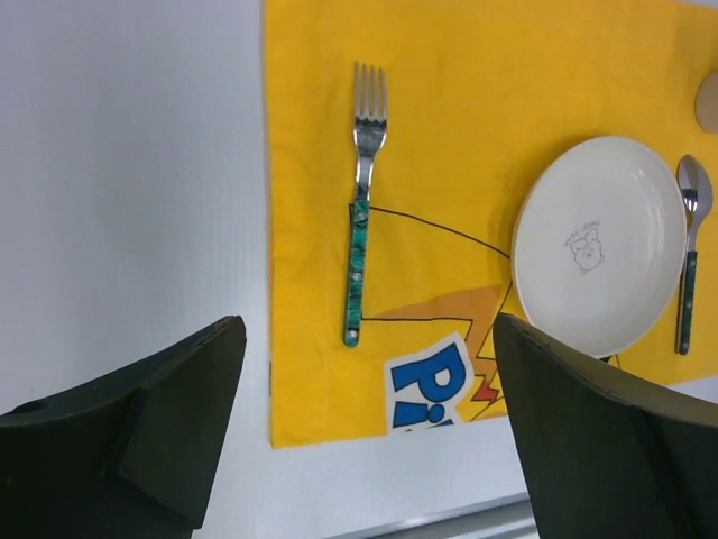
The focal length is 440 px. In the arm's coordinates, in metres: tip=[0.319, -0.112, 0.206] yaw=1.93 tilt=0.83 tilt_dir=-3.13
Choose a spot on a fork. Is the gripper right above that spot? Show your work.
Fork: at (370, 83)
Where the gripper would land: (284, 272)
Gap right in the image: about 0.066 m
Gap up in the image: about 0.139 m
Image right, in the arm's axes = (cos(yaw), sin(yaw)) = (cos(1.93), sin(1.93)) = (-0.352, 0.936)
Image up, in the arm's axes = (-sin(yaw), cos(yaw)) = (-0.936, -0.352)
Move = gap right * image right + gap up * image up = 0.066 * (-0.352, 0.936) + 0.139 * (-0.936, -0.352) = (-0.153, 0.013) m
New position = tip + move = (0.319, -0.112) + (-0.153, 0.013) = (0.166, -0.099) m
Length of the move = sqrt((-0.153)^2 + 0.013^2) = 0.154 m
Lined up (within 0.02 m)? 0.154 >= 0.02, so no
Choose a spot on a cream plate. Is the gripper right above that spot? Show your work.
Cream plate: at (599, 235)
Where the gripper would land: (284, 272)
Gap right in the image: about 0.294 m
Gap up in the image: about 0.022 m
Image right, in the arm's axes = (cos(yaw), sin(yaw)) = (cos(1.93), sin(1.93)) = (-0.352, 0.936)
Image up, in the arm's axes = (-sin(yaw), cos(yaw)) = (-0.936, -0.352)
Move = gap right * image right + gap up * image up = 0.294 * (-0.352, 0.936) + 0.022 * (-0.936, -0.352) = (-0.124, 0.267) m
New position = tip + move = (0.319, -0.112) + (-0.124, 0.267) = (0.195, 0.155) m
Length of the move = sqrt((-0.124)^2 + 0.267^2) = 0.294 m
Lined up (within 0.02 m)? 0.294 >= 0.02, so no
